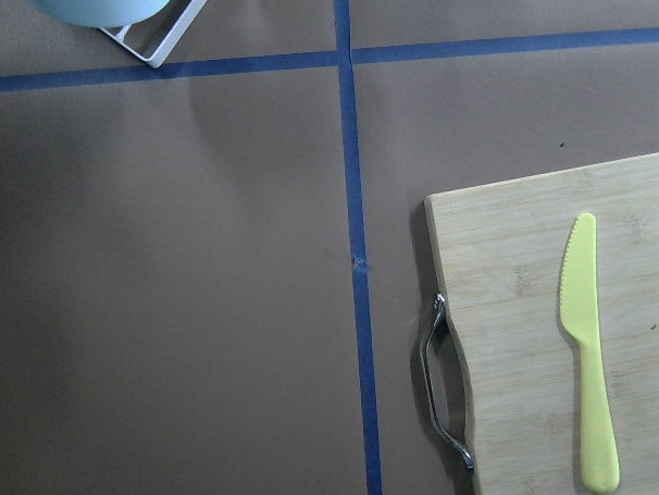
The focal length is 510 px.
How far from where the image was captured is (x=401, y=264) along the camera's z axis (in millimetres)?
324

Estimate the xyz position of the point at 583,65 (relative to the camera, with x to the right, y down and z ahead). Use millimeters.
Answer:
(163, -116, 324)

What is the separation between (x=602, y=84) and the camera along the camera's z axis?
1.064ft

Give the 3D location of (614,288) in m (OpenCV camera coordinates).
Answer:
(0.175, 0.025, 0.310)

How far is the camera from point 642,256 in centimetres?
31.0

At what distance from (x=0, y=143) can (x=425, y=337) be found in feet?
0.980

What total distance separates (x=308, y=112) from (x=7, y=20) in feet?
0.666

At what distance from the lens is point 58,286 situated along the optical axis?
0.321m

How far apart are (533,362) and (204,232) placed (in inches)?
8.67

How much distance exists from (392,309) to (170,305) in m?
0.142

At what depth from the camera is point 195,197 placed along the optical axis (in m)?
0.322

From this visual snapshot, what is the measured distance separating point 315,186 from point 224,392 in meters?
0.144

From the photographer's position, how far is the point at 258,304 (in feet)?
1.059

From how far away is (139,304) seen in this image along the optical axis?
321mm

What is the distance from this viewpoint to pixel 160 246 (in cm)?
32.2

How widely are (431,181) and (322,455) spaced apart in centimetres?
18.9

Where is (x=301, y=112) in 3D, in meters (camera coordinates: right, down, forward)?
(-0.018, -0.086, 0.323)

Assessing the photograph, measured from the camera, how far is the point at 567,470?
311 millimetres
